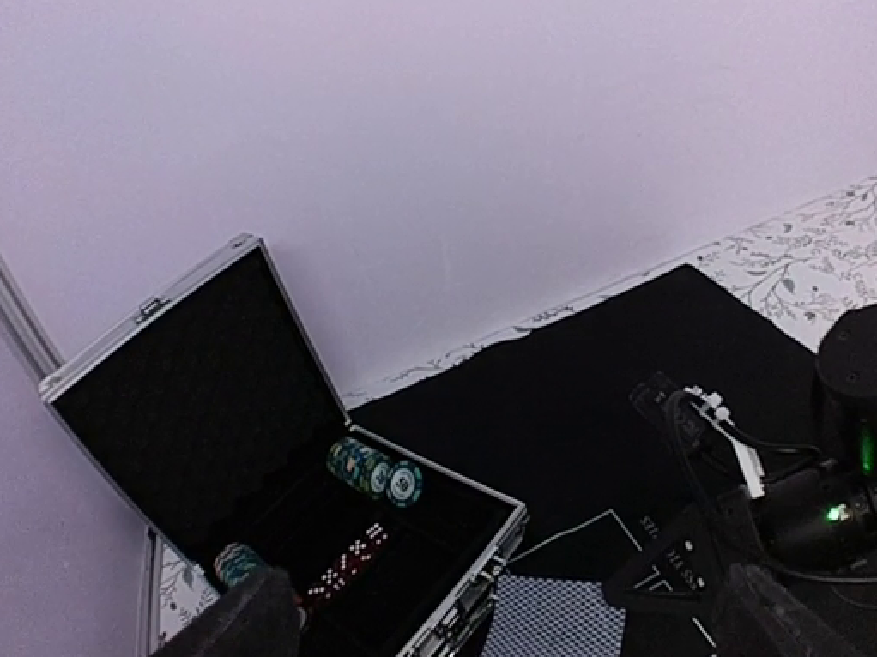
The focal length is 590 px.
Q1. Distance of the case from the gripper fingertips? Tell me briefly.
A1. Close to 40.0 centimeters.

